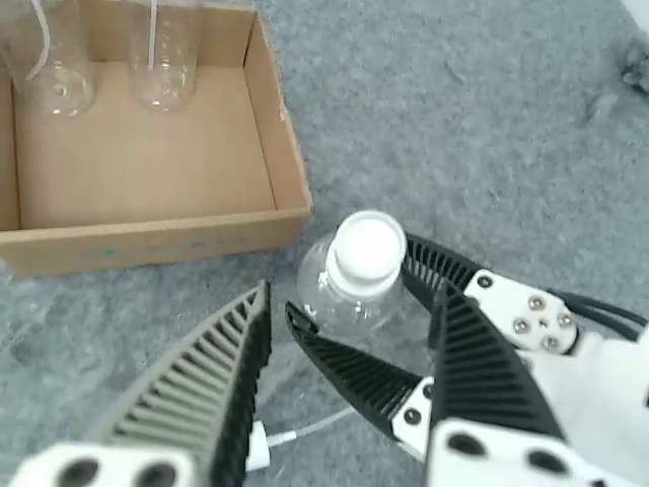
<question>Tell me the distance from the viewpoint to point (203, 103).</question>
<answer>That's 12.9 in.</answer>
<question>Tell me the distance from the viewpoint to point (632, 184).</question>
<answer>That's 17.9 in.</answer>
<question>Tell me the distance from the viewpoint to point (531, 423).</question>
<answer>That's 3.2 in.</answer>
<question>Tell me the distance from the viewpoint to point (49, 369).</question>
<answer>That's 9.4 in.</answer>
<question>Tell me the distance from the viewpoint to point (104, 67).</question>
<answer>That's 12.3 in.</answer>
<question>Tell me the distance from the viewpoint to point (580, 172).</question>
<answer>That's 17.2 in.</answer>
